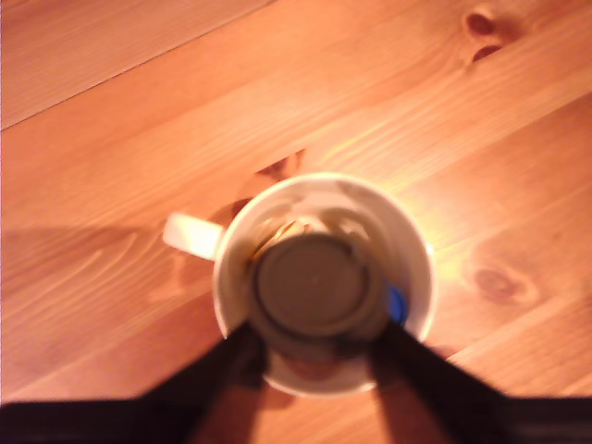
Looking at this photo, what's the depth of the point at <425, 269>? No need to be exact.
0.16 metres
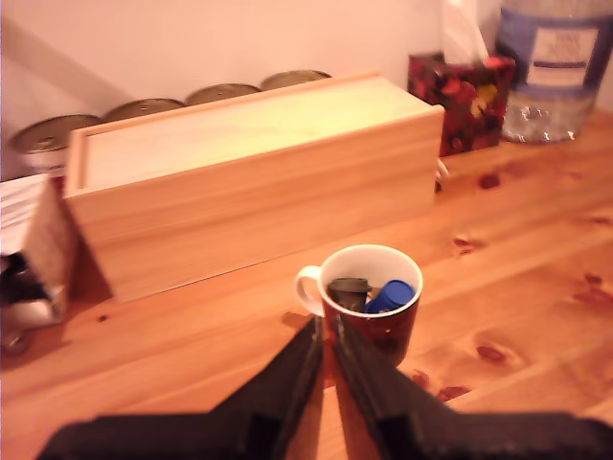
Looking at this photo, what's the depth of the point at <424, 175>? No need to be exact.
0.51 metres
